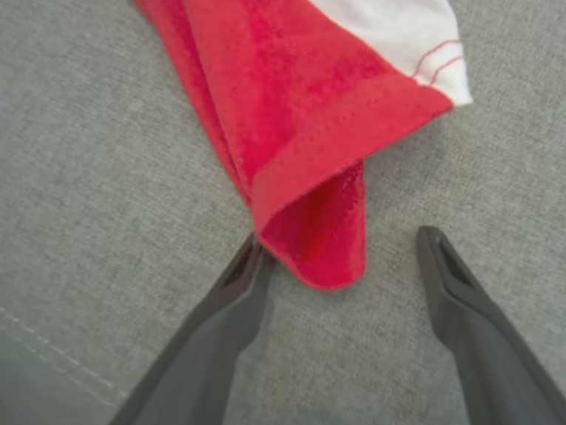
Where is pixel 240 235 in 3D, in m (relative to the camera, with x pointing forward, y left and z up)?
(0.103, 0.011, -0.006)

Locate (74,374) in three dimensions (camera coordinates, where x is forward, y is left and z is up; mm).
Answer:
(112, 60, -47)

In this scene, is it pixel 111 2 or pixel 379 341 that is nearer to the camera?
pixel 379 341

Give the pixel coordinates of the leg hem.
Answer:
(317,211)

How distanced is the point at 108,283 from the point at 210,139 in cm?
5.0

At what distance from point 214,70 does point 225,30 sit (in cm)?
1.3

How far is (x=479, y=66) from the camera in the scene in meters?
0.109

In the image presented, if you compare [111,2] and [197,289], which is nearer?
[197,289]

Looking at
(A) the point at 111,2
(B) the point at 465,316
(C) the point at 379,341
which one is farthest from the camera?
(A) the point at 111,2

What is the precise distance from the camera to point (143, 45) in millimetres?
124

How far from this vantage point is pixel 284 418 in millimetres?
93

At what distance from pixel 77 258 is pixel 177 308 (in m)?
0.034

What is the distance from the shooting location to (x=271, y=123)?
0.340 feet

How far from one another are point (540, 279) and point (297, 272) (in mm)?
64

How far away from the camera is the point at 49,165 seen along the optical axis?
11.9 centimetres

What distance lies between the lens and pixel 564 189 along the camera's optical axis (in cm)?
9.4

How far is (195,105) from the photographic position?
111 mm

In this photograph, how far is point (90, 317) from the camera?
109mm
